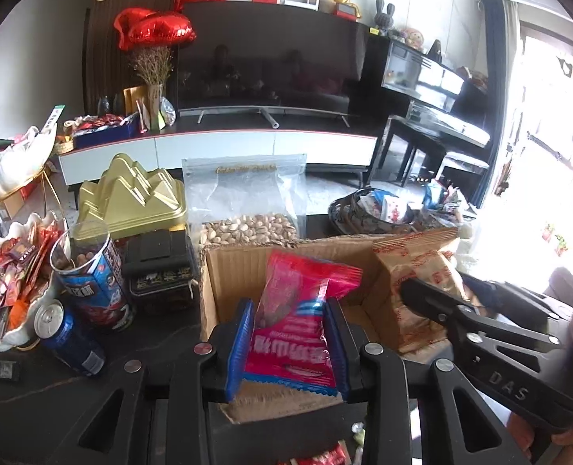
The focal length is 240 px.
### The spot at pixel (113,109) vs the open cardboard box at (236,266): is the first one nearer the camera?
nope

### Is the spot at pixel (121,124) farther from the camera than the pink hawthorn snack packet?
yep

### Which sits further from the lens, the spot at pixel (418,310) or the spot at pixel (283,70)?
the spot at pixel (283,70)

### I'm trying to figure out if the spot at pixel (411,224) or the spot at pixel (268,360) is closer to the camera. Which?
the spot at pixel (268,360)

